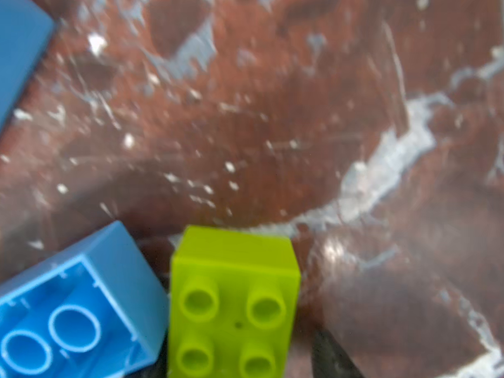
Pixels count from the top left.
wrist cam says up or down from the gripper's centerline for the green lego located at (236, 276)?
up

